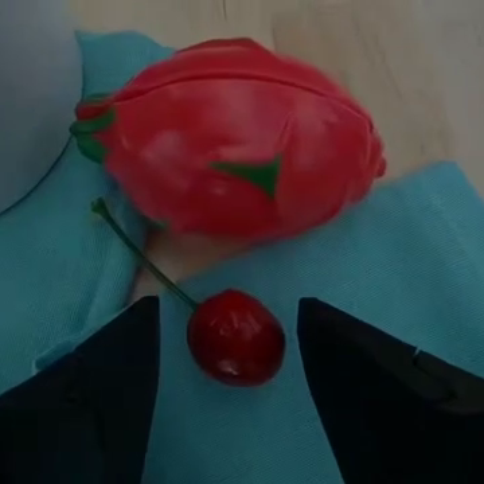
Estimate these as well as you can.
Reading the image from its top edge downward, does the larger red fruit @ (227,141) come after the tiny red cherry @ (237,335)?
No.
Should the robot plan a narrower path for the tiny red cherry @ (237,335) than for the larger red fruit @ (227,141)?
Yes.
